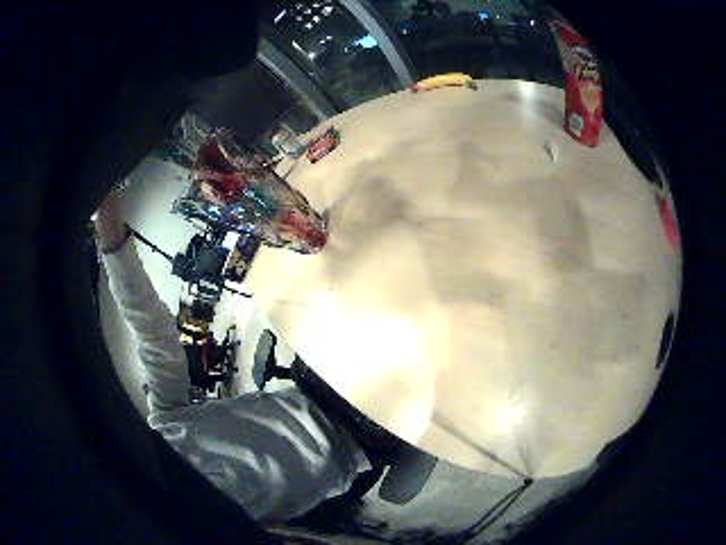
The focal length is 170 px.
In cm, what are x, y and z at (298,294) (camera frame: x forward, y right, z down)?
(26.8, -11.0, 7.4)

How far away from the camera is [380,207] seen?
0.246 metres

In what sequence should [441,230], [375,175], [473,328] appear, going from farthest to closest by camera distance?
[375,175] > [441,230] > [473,328]

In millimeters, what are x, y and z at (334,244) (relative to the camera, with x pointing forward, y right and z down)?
(268, -49, -7)

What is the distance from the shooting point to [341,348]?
0.619 feet

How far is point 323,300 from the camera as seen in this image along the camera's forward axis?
9.21 inches

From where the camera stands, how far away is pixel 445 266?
16.4cm

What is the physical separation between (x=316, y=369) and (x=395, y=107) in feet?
1.870

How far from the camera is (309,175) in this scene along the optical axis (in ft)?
1.449

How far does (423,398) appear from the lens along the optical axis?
123 mm

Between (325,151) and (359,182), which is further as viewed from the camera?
(325,151)

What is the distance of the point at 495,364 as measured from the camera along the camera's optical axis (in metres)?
0.105

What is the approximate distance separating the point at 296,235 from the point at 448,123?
0.307m

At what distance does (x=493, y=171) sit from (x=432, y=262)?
136 millimetres

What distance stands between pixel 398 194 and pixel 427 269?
0.118 meters

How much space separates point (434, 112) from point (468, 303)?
0.351 metres

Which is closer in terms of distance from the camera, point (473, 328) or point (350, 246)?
point (473, 328)

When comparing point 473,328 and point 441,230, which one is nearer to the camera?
point 473,328

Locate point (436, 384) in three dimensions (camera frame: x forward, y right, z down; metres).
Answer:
(0.123, 0.062, 0.121)

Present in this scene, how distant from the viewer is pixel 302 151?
1.903 ft

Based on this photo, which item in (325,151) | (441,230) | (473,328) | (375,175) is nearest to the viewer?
(473,328)

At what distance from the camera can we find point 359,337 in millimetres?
183

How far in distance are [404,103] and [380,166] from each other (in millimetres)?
256
